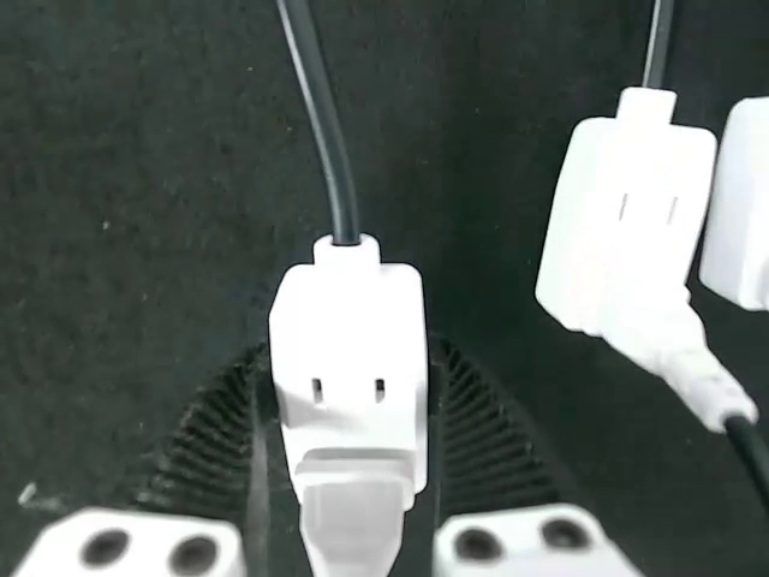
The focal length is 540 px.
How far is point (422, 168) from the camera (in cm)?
13.9
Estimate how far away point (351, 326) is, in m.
0.110
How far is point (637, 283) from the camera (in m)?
0.128
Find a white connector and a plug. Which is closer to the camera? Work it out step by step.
White connector: at (349, 337), depth ~ 11.0 cm
Plug: at (735, 249), depth ~ 13.3 cm
Compare the depths: 11.0 < 13.3
Answer: white connector
